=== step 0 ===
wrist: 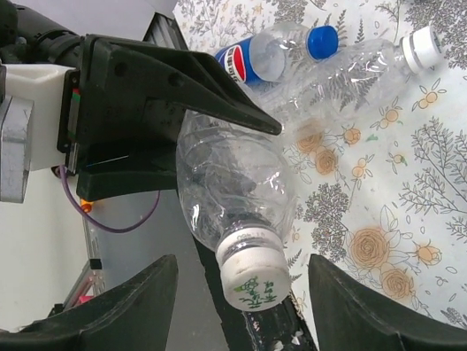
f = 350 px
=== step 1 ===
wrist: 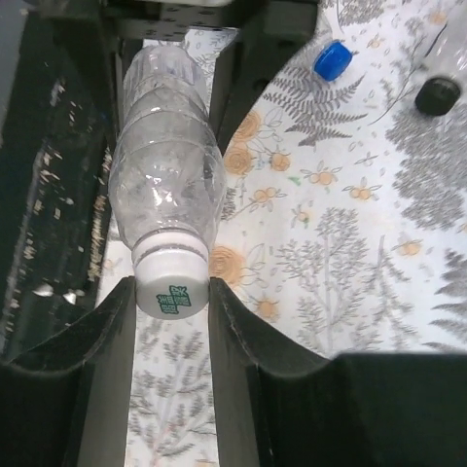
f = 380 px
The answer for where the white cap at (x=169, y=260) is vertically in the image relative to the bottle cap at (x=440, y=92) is down.
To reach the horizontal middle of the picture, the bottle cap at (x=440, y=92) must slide left.
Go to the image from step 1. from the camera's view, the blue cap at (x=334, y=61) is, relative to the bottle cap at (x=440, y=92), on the left.
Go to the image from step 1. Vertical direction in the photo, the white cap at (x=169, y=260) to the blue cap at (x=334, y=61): up.
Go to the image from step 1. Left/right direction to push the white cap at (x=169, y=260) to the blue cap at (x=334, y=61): right.
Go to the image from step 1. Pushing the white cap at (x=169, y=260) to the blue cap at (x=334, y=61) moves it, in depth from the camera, farther
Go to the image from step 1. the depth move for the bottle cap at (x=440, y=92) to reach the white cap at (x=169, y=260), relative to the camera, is closer
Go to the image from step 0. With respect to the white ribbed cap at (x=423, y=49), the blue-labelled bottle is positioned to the left in the frame.
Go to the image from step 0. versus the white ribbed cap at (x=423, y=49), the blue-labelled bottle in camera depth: farther
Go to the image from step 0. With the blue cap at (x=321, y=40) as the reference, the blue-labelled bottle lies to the left in the picture.
